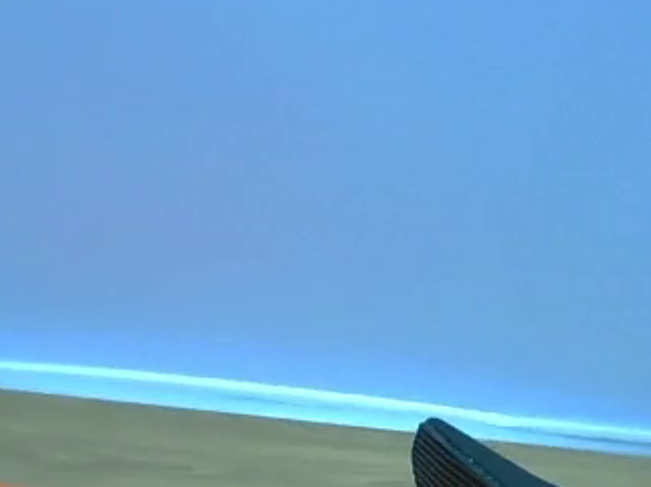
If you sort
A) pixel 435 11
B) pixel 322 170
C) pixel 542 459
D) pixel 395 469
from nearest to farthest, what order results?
pixel 435 11
pixel 322 170
pixel 395 469
pixel 542 459

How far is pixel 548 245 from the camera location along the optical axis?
2.308 feet

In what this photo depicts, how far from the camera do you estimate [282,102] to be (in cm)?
60.0

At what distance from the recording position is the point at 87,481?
0.572 m

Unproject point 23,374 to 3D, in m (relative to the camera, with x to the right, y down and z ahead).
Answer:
(-0.264, 0.113, 0.657)

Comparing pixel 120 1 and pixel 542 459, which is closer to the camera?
pixel 120 1

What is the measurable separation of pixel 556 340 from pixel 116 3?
487 mm

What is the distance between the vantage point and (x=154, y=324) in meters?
0.680

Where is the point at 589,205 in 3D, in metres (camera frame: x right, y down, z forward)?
(0.213, -0.029, 0.688)

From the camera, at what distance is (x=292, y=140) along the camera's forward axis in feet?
2.021

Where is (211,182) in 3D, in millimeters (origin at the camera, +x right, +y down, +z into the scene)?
(-90, -47, 622)

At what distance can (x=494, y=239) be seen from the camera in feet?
2.267

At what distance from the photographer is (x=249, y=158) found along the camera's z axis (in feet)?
2.027

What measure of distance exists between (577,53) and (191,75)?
279mm

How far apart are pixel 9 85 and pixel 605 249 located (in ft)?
1.650

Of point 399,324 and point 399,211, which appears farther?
point 399,324

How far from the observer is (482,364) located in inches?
30.03

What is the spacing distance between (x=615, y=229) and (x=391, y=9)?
278 mm

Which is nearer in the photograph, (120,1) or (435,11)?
(120,1)

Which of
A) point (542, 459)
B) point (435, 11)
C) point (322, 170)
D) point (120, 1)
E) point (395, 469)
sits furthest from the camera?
point (542, 459)

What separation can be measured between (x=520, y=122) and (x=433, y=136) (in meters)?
0.066

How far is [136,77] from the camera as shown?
1.879 feet

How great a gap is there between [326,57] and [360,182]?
105mm
